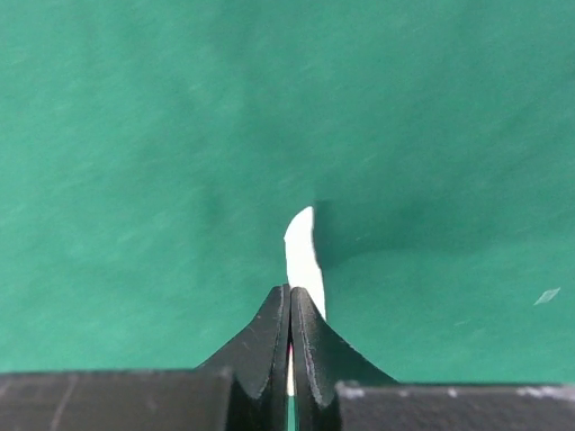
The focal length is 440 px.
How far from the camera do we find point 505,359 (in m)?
0.173

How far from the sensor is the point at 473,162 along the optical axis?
0.143 metres

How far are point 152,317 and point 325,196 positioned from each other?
90 millimetres

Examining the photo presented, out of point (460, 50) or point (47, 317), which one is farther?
point (47, 317)

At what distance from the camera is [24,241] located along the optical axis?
0.174 m

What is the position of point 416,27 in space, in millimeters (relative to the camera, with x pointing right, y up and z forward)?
(37, 54, 129)

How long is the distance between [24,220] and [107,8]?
86mm

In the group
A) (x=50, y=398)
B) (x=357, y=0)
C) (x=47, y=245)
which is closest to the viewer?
(x=50, y=398)

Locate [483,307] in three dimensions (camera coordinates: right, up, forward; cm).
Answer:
(7.4, -3.5, 16.4)

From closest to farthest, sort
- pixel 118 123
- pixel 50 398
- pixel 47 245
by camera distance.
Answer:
pixel 50 398 < pixel 118 123 < pixel 47 245

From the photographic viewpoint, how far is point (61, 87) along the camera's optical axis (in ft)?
0.485

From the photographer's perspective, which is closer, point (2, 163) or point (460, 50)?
point (460, 50)

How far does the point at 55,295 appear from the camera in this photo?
18.4 cm

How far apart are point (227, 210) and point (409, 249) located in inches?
2.61

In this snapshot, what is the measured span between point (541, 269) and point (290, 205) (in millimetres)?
93

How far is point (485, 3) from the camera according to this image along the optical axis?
125 mm

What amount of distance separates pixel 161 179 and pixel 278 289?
5.8 centimetres

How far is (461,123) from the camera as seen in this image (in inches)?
5.46

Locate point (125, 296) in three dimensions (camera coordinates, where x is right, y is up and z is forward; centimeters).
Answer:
(-6.6, -3.3, 18.0)

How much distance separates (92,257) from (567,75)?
0.174 m

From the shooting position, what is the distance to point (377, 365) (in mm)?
180

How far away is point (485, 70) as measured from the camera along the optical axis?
13.2 centimetres

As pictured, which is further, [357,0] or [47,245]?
[47,245]
